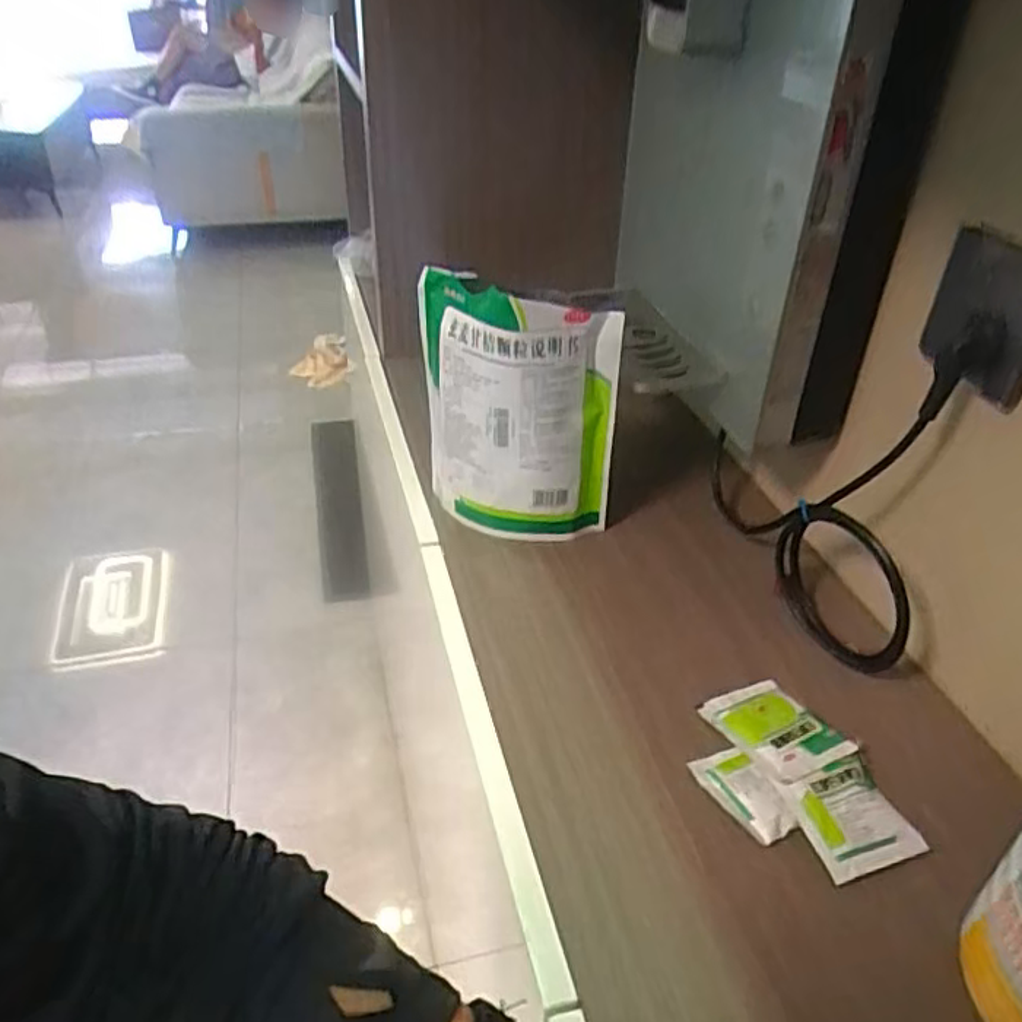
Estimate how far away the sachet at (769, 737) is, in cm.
55.5
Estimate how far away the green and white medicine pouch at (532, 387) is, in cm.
68.3
